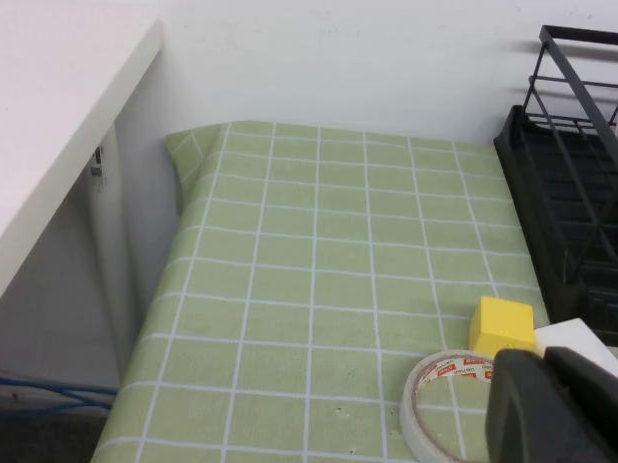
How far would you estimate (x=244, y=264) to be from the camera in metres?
0.541

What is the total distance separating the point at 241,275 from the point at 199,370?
0.355 ft

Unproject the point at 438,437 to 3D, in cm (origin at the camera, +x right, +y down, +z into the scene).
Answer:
(8.7, 13.9, 40.7)

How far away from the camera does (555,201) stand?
589 mm

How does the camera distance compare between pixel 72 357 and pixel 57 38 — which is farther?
pixel 72 357

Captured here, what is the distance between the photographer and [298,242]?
570 millimetres

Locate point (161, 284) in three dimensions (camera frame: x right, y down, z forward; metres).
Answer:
(-0.129, 0.047, 0.523)

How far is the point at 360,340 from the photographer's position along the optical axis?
0.476 m

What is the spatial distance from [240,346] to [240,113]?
0.362m

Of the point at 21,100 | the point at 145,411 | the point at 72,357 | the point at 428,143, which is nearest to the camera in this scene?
the point at 145,411

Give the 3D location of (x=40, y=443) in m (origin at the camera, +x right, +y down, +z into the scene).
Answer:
(-0.488, 0.386, 1.095)

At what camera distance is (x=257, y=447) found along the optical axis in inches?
15.65

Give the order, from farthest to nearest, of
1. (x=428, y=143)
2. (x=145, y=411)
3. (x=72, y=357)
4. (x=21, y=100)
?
(x=72, y=357)
(x=428, y=143)
(x=21, y=100)
(x=145, y=411)

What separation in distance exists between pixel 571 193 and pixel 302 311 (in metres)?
0.302

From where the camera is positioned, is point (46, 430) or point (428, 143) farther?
point (46, 430)

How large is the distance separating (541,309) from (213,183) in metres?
0.341

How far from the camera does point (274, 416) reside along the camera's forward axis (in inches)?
16.39

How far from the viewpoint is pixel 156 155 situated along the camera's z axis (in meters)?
0.785

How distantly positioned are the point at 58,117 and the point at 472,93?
436mm

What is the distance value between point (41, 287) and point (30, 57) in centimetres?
38.7

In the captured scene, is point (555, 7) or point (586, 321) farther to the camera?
point (555, 7)

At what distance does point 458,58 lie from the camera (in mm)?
667

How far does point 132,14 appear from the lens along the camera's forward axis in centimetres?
70.3
